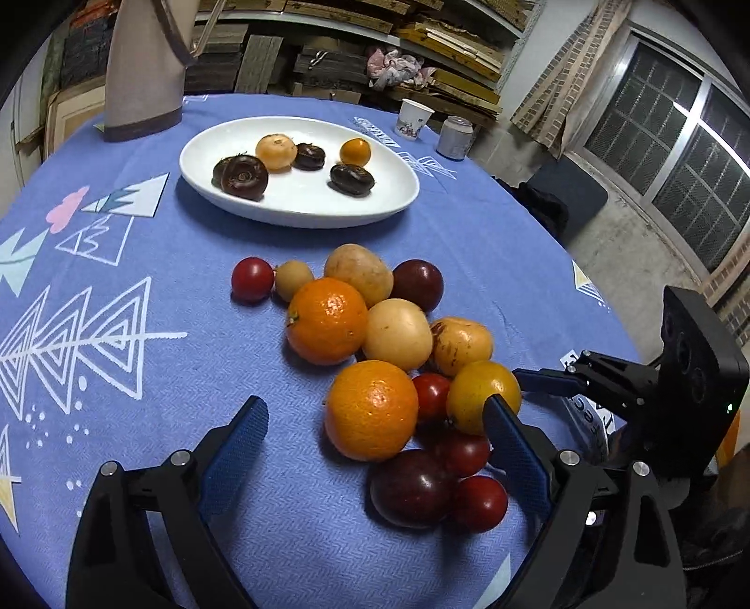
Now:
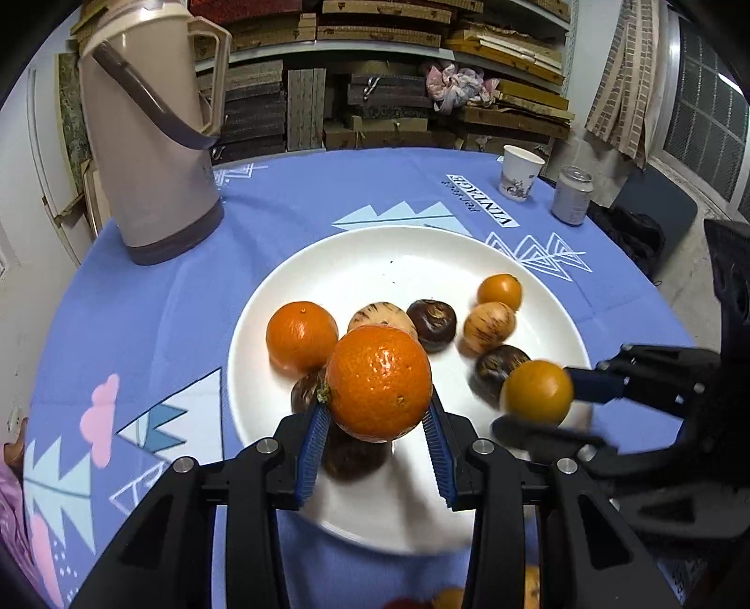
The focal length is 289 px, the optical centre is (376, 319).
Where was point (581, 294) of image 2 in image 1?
[439, 183]
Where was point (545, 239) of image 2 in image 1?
[419, 157]
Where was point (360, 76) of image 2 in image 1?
[311, 49]
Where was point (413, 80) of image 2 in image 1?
[357, 58]
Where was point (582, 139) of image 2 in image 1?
[506, 131]
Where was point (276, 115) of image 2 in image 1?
[229, 73]
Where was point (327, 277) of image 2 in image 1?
[250, 137]
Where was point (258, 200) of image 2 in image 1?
[209, 112]
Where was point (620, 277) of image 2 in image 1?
[486, 190]
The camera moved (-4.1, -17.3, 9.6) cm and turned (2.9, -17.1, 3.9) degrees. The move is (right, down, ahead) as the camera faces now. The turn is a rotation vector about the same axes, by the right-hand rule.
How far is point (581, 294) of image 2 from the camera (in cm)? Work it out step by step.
In image 1: (439, 183)
Lens distortion: too large to triangulate
Estimated depth: about 27.9 cm
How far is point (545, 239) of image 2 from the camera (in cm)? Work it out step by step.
In image 1: (419, 157)
Lens distortion: too large to triangulate
Estimated depth: about 34.7 cm
